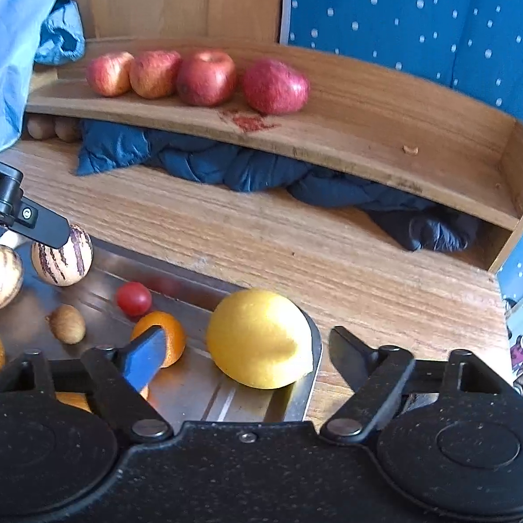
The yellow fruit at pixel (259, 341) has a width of 2.3 in.
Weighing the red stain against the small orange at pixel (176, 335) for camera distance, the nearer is the small orange.
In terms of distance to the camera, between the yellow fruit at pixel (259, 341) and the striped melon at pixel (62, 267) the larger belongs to the striped melon.
